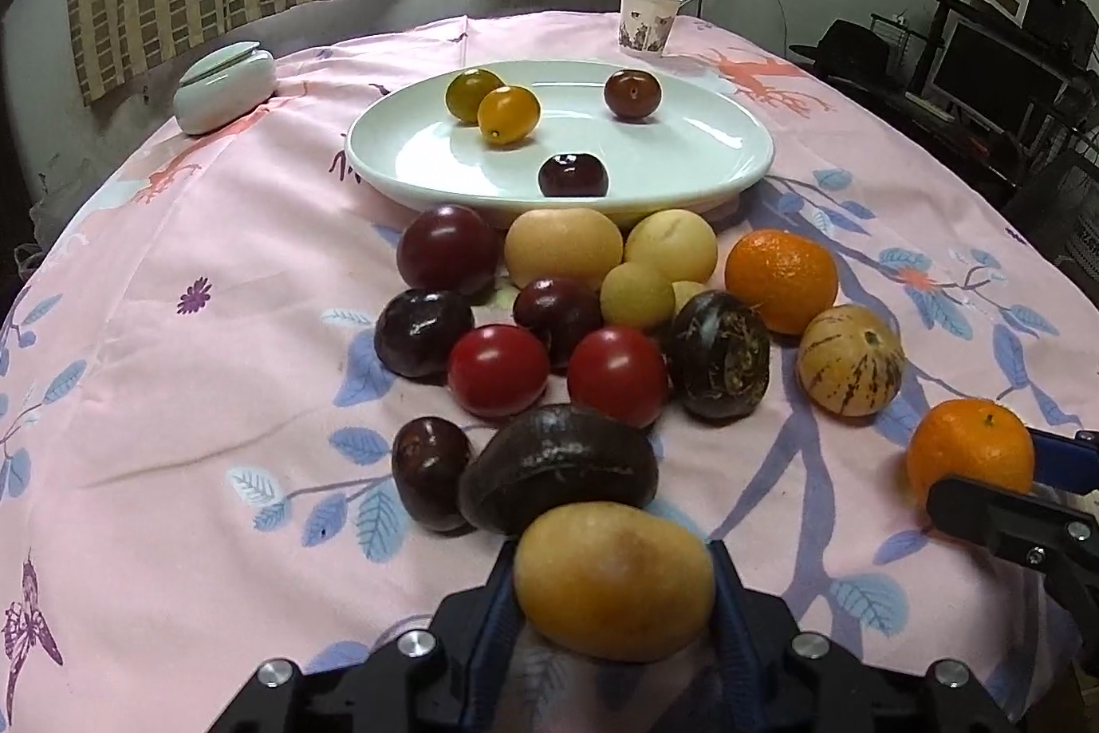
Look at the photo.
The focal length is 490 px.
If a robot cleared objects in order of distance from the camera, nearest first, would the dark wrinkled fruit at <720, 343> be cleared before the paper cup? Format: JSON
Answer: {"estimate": "yes"}
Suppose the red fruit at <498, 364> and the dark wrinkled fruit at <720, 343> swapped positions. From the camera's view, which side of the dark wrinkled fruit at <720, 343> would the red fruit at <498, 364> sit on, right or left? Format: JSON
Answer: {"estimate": "right"}
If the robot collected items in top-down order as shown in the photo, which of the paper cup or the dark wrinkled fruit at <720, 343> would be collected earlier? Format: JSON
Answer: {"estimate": "the paper cup"}
